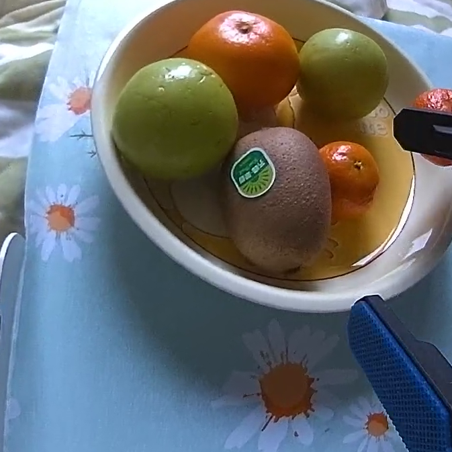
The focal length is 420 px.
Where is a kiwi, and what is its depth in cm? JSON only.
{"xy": [277, 222], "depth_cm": 15.8}
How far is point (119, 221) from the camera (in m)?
0.193
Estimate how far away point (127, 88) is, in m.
0.173
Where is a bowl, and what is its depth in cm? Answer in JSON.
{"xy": [381, 255], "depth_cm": 18.4}
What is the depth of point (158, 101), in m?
0.161
